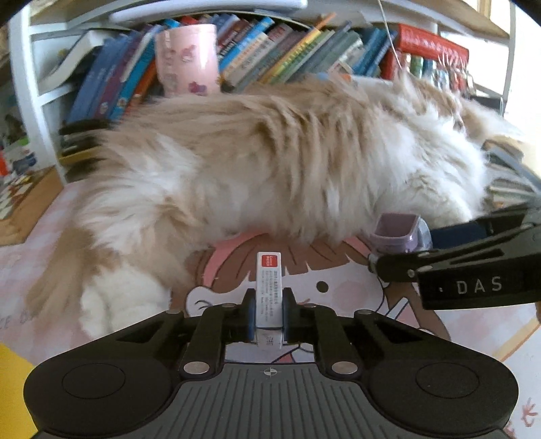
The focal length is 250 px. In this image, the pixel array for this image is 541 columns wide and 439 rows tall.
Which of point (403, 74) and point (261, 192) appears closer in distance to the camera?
point (261, 192)

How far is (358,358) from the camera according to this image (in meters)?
0.062

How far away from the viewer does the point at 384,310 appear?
16.9cm

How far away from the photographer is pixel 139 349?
0.062 m

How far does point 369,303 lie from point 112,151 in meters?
0.247

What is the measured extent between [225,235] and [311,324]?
140 millimetres

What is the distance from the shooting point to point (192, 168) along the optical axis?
18.2 cm

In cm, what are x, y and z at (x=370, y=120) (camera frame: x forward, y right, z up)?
(19.1, 8.4, 9.7)

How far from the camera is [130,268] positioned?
0.153m

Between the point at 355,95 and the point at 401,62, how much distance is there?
316mm

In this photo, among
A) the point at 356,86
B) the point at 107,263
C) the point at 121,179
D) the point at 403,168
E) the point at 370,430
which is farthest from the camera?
the point at 356,86

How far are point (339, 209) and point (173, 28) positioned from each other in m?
0.310

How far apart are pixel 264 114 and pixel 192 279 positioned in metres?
0.141

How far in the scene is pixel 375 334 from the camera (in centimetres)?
7.3

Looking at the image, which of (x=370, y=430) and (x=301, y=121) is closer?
(x=370, y=430)

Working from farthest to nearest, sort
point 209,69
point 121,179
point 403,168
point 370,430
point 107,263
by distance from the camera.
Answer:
point 209,69 → point 403,168 → point 121,179 → point 107,263 → point 370,430

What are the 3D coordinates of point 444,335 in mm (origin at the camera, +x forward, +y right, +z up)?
(147, 129, -78)

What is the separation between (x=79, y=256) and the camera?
6.62 inches

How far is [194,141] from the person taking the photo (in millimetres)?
183

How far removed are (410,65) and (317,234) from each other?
0.475 meters

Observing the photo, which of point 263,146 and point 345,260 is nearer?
point 263,146

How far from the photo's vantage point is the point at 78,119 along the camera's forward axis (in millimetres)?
331

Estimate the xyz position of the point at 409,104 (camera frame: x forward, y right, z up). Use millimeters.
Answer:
(224, 152, 142)
